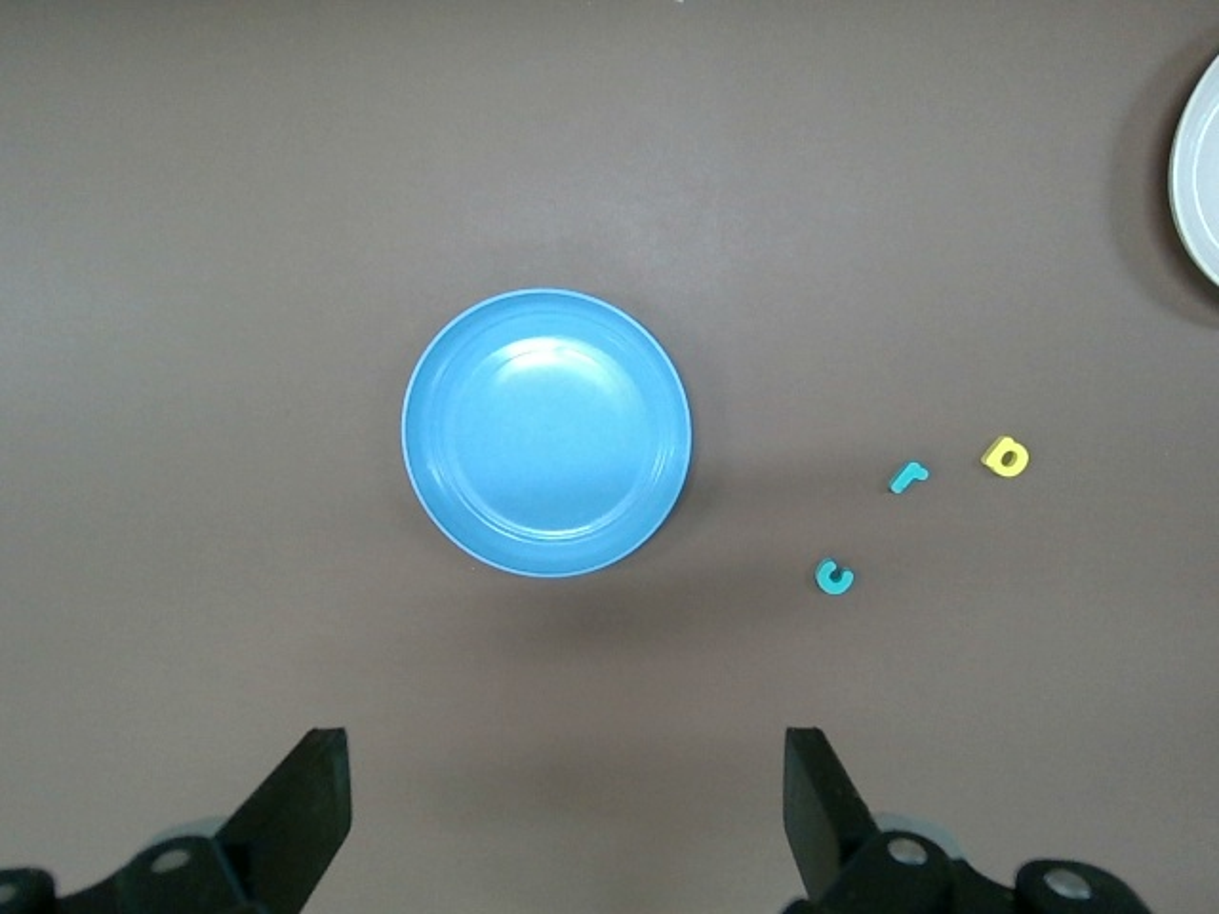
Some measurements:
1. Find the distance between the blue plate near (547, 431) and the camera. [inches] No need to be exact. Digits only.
20
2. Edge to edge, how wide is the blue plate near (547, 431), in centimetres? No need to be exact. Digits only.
20
